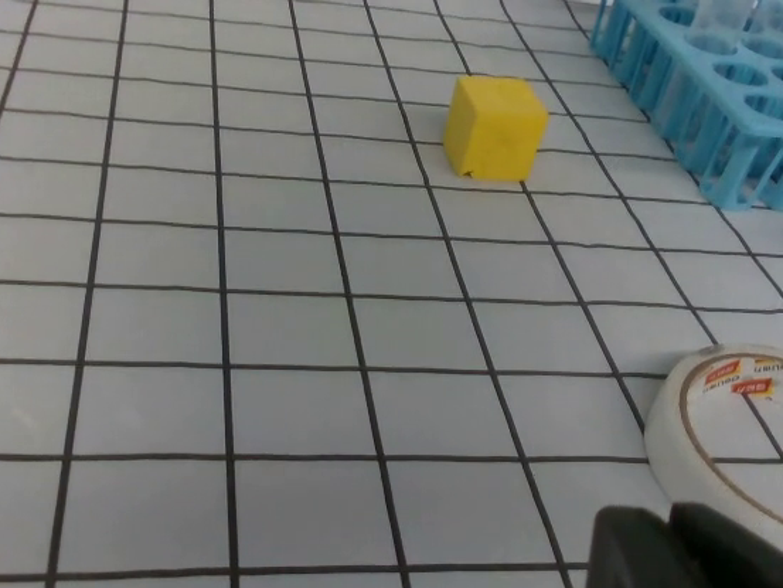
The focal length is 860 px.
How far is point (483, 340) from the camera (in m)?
0.350
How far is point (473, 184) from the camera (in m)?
0.439
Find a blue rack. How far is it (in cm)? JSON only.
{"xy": [691, 85], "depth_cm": 46.7}
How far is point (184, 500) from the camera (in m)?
0.270
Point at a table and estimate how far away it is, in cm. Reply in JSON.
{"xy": [160, 425], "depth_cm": 29.1}
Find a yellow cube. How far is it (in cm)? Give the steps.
Position in the image: (496, 125)
Edge pixels: (485, 181), (506, 76)
Span in the image = √((506 - 485)² + (181 - 76)²) = 107 px
Physical span ≈ 5.3 cm
Depth = focal length × physical span / span in the image = 860 × 5.3 / 107 = 42.6 cm
